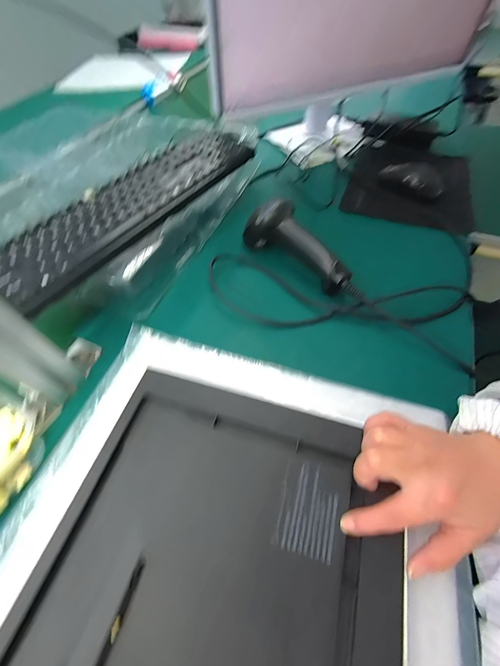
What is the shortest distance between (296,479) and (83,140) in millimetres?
837

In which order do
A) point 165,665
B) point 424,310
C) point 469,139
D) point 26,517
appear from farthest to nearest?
point 469,139
point 424,310
point 26,517
point 165,665

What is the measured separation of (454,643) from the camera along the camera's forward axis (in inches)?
7.30

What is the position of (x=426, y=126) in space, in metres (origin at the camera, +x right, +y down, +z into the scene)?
(0.368, -0.430, 0.589)

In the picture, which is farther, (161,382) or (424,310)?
(424,310)

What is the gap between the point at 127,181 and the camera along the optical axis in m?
0.389

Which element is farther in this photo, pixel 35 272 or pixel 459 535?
pixel 35 272

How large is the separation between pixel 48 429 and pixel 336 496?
10.92 inches

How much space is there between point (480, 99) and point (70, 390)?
281.2cm

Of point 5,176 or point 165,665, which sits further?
point 5,176

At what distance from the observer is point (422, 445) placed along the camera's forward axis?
0.685 feet

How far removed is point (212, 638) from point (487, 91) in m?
2.800

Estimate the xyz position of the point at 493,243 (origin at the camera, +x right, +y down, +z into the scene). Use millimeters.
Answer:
(421, -155, 490)

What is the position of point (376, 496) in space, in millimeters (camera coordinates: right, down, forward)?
(95, 123, 212)

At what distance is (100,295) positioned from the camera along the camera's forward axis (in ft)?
1.222

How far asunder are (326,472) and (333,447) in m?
0.021

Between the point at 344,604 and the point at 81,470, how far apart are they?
0.218 m

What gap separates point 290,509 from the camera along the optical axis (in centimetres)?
21.4

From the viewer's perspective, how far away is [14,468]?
0.257m

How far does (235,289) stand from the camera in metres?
0.363

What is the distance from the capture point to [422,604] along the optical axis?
0.197 metres

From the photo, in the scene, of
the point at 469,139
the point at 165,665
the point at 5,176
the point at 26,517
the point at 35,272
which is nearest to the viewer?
the point at 165,665

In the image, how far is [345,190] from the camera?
51.2cm
